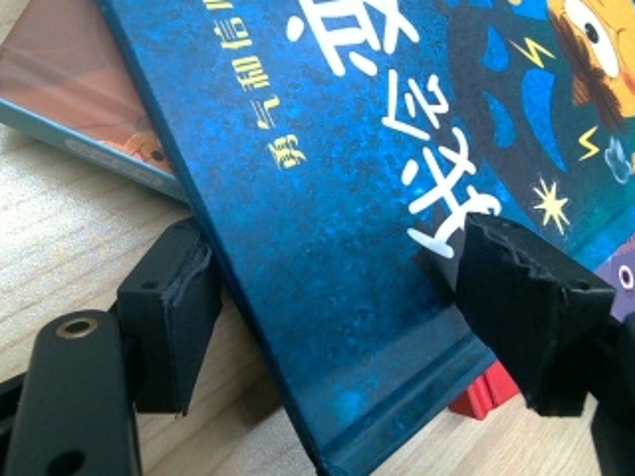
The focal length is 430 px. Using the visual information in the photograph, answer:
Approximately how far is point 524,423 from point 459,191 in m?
0.10

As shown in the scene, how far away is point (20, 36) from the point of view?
3.09 inches

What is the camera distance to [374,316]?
0.284ft

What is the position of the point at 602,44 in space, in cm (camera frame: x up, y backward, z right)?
(7.5, -17.1, 11.0)

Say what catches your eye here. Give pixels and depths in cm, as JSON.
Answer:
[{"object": "blue book", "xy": [322, 149], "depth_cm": 8.7}]

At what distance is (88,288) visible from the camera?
0.10 metres

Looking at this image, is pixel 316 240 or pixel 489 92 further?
pixel 489 92

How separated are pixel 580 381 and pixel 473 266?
0.091 ft

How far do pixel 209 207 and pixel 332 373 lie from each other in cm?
3.8

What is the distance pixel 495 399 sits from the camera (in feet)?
0.43

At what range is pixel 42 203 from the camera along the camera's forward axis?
93 millimetres

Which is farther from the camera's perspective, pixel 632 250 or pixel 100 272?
pixel 632 250

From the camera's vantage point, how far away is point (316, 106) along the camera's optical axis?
0.287 feet

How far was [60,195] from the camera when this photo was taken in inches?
3.76

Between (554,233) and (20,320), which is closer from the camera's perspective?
(20,320)

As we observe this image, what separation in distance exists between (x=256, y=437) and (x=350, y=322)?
4.7 cm

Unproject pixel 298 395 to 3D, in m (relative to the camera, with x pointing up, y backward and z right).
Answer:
(-0.028, -0.076, -0.003)

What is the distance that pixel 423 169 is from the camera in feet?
0.32
